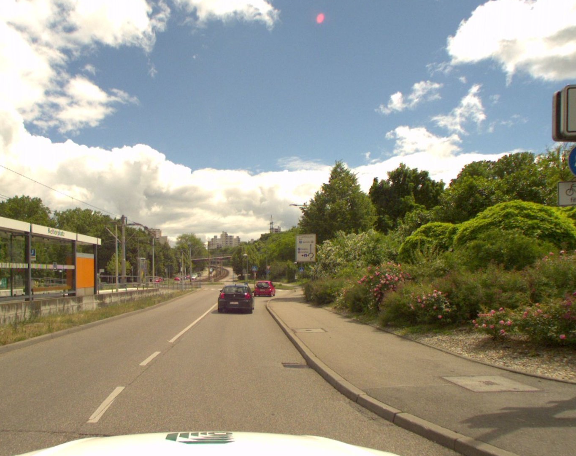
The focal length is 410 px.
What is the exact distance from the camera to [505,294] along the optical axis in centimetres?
1010

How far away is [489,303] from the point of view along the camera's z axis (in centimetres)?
1016

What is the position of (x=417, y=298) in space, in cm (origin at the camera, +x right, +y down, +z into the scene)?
(305, 176, 1099)

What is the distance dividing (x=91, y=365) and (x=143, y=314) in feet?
36.6

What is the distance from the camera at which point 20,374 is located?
225 inches

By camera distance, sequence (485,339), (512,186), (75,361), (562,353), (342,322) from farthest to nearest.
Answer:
(512,186), (342,322), (485,339), (562,353), (75,361)

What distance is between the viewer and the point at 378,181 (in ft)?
144

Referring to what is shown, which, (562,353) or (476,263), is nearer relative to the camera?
(562,353)

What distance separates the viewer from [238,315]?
17949 millimetres

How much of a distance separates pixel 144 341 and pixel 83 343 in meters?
1.54

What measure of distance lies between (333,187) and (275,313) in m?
16.7

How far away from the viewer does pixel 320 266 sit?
91.6 ft

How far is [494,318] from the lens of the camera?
8.71 metres

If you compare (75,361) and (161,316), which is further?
(161,316)

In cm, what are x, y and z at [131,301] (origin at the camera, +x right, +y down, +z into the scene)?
(-940, 430, 2300)

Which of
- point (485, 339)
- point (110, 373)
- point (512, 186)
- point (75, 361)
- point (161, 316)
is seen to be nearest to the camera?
point (110, 373)

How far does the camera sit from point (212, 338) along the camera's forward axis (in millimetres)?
10642

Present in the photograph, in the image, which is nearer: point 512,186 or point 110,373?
point 110,373

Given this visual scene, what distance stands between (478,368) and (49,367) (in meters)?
7.05

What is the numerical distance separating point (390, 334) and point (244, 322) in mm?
5685

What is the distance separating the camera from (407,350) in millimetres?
8837

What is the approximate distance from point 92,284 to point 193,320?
618 cm

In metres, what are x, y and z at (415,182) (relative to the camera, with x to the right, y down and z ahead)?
(13.09, -4.55, 49.90)
